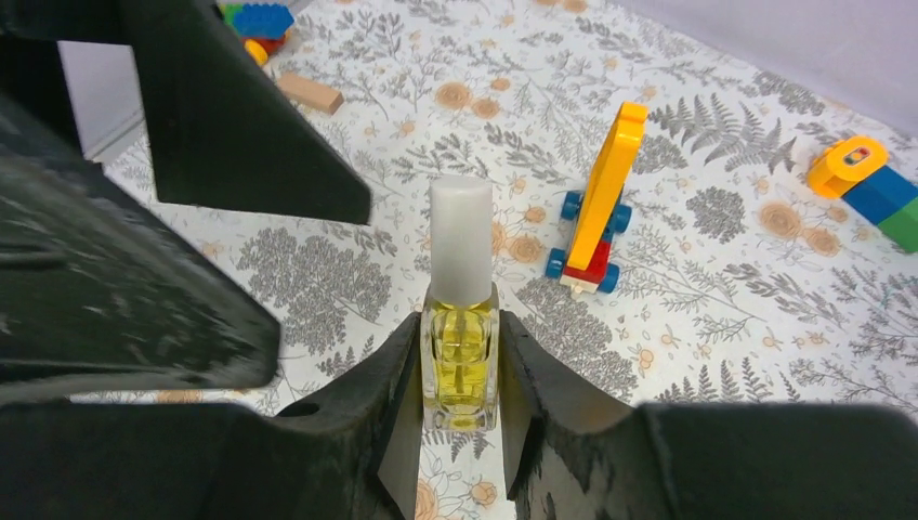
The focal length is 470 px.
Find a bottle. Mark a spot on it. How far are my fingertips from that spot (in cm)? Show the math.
Where the fingertips would meet: pixel (460, 323), depth ≈ 14.9 cm
Bottle: pixel (460, 319), depth ≈ 11.8 cm
Ahead = object depth - fingertip depth = 11.8 - 14.9 = -3.1 cm
Right of the fingertips ≈ 0.0 cm
Down from the fingertips ≈ -0.5 cm
Straight-line distance = sqrt(ahead^2 + right^2 + down^2) = sqrt((-3.1)^2 + 0.0^2 + (-0.5)^2) = 3.1 cm
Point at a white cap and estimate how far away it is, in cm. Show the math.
Position in the image: (460, 194)
Opposite edges: (461, 177), (461, 306)
Span in the image = 306 - 177 = 129 px
Physical span ≈ 3.2 cm
Depth = focal length * physical span / span in the image = 470 * 3.2 / 129 = 11.7 cm
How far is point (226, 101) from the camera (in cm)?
14.7
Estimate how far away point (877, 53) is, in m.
0.469
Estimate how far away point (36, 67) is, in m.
0.127
